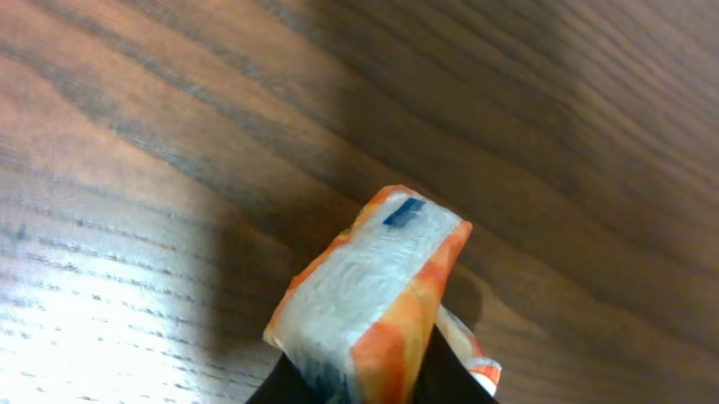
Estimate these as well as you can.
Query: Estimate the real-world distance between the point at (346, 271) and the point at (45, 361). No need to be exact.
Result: Approximately 8 centimeters.
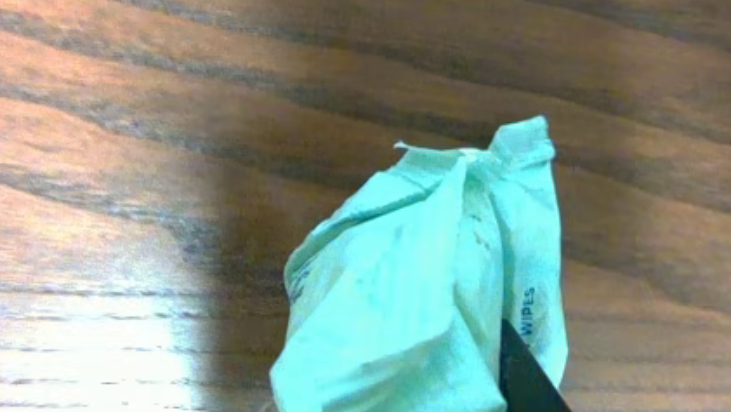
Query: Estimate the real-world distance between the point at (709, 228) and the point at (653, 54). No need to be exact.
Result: Approximately 4 centimeters.
